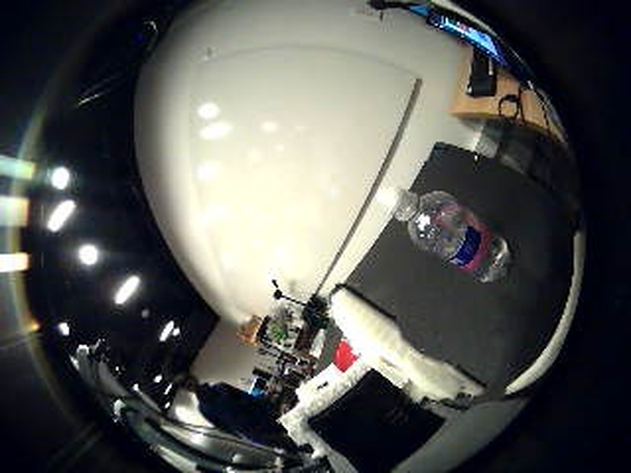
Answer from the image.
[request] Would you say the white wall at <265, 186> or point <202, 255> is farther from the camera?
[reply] point <202, 255>
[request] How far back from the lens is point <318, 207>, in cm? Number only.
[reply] 79.8
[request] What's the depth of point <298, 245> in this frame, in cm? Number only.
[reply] 102.2
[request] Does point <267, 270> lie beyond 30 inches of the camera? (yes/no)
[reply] Yes
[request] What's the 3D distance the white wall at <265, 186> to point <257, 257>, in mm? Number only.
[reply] 716
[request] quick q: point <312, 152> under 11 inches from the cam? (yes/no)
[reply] No
